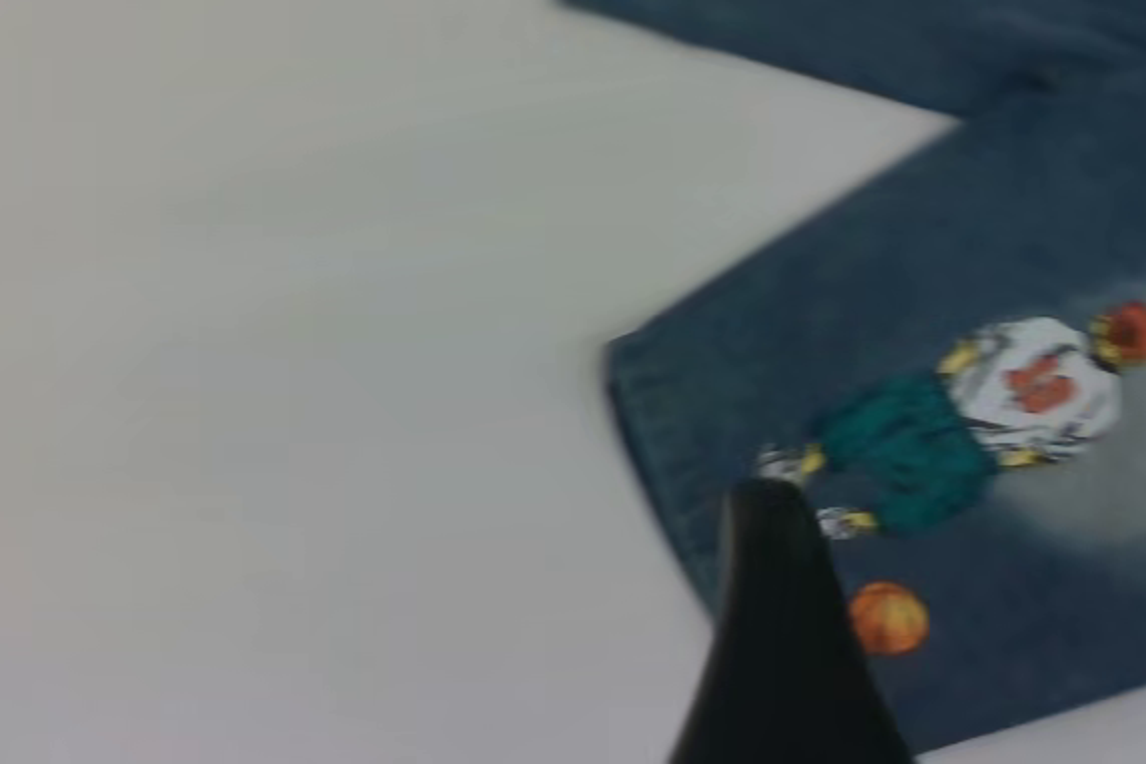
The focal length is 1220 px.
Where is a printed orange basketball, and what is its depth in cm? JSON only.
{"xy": [890, 618], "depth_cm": 47.5}
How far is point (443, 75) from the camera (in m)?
0.59
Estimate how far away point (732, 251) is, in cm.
54.6
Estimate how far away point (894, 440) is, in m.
0.50
